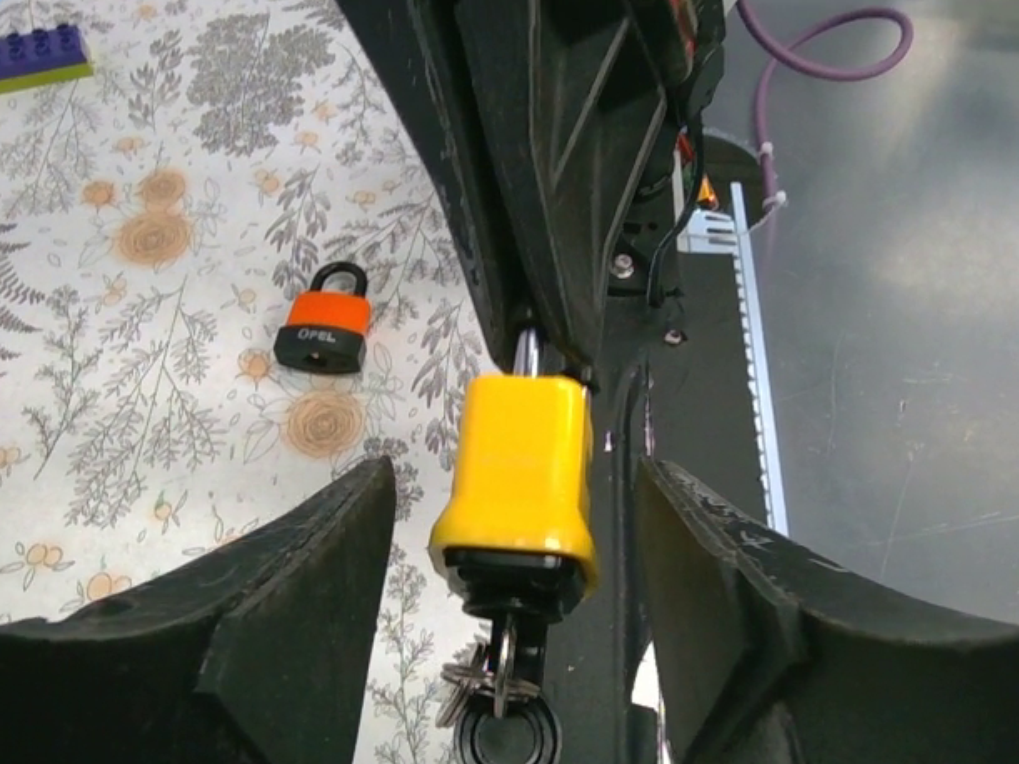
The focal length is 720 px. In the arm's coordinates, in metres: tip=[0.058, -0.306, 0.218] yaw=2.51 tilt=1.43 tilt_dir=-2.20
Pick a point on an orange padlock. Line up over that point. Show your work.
Orange padlock: at (319, 346)
Where the gripper would land: (511, 476)
Error right in the image ~ -0.097 m
Error up in the image ~ 0.152 m
Image right, in the arm's axes = (cos(yaw), sin(yaw)) = (cos(2.51), sin(2.51)) = (-0.807, 0.590)
Image up, in the arm's axes = (-sin(yaw), cos(yaw)) = (-0.590, -0.807)
Move = error right * image right + error up * image up = -0.097 * (-0.807, 0.590) + 0.152 * (-0.590, -0.807) = (-0.011, -0.180) m
Goal = tip + move = (0.058, -0.306) + (-0.011, -0.180) = (0.047, -0.486) m
Length of the move = sqrt((-0.011)**2 + (-0.180)**2) = 0.180 m
Lined up already (within 0.02 m)? 0.180 >= 0.02, so no
